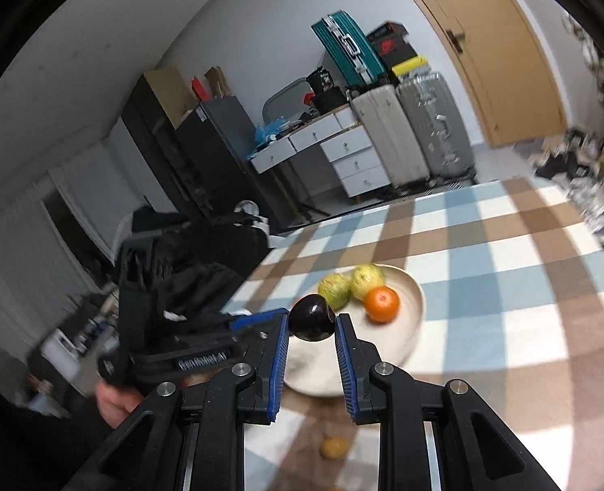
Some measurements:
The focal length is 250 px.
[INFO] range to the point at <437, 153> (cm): 171.2
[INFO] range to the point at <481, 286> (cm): 24.0
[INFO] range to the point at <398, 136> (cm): 171.1
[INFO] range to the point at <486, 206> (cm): 35.4
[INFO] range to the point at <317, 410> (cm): 22.7
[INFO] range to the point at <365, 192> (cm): 213.8
